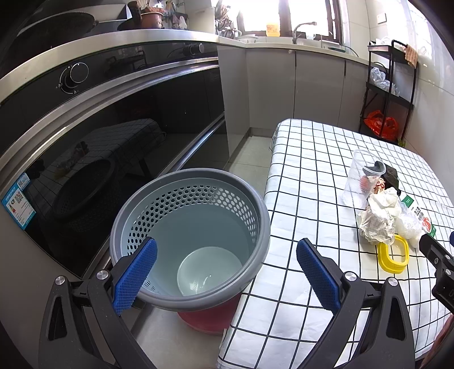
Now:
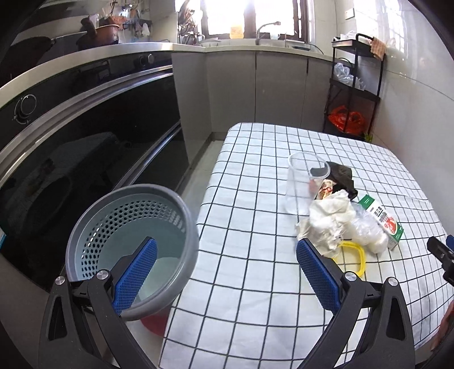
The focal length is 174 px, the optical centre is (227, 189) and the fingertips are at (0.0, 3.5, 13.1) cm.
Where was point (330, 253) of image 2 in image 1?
[387, 240]
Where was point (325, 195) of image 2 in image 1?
[380, 191]
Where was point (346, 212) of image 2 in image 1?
[395, 207]
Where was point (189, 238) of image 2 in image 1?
[265, 223]
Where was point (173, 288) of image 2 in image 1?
[249, 273]
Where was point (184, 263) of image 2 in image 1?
[261, 249]
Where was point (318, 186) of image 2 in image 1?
[373, 182]
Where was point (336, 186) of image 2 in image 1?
[385, 183]
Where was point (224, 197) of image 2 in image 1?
[289, 186]
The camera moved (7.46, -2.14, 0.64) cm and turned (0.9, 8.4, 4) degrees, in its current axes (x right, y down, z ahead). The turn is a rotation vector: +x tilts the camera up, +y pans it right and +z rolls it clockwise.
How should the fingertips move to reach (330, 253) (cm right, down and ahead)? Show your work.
Match in image 1: (387, 240)
Lens distortion: too large to triangulate
Estimated depth ≈ 18.3 cm
Right of the camera ≈ 13.1 cm
Down from the camera ≈ 8.1 cm
From the fingertips = (right, down, depth) − fingertips = (13.1, 8.1, 18.3) − (0.0, 3.5, 13.1) = (13.1, 4.6, 5.2) cm
Is that point where the fingertips would close? no
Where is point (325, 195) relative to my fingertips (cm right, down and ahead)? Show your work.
Match in image 1: (380, 191)
Lens distortion: too large to triangulate
Estimated depth ≈ 25.1 cm
Right of the camera ≈ 16.0 cm
Down from the camera ≈ 1.0 cm
From the fingertips = (right, down, depth) − fingertips = (16.0, 1.0, 25.1) − (0.0, 3.5, 13.1) = (16.0, -2.5, 12.0) cm
Is that point where the fingertips would close? no
